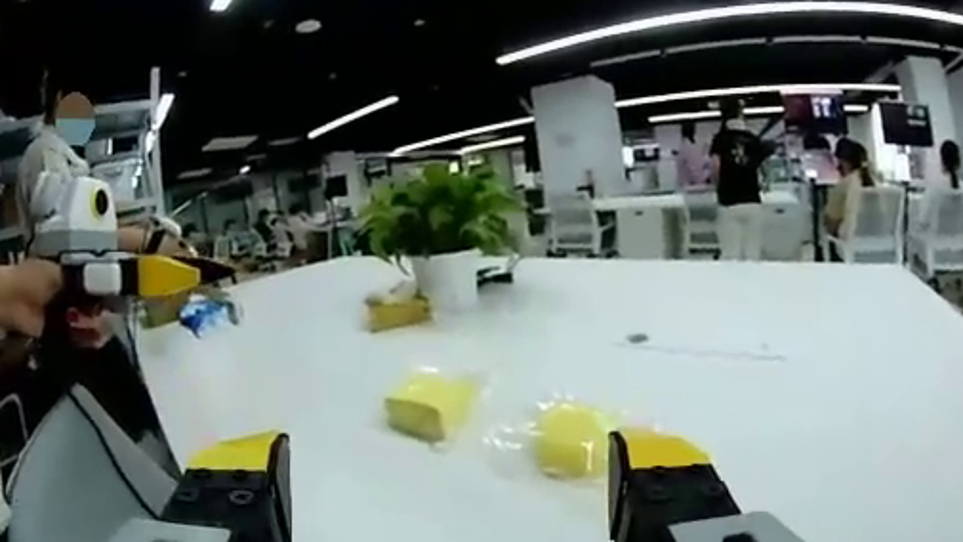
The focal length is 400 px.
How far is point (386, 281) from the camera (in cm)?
130.9
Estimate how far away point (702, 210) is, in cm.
263.5
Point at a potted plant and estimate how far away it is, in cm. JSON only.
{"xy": [435, 220], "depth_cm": 80.7}
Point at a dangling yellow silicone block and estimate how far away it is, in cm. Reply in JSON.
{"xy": [431, 405], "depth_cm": 41.3}
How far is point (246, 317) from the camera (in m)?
1.05
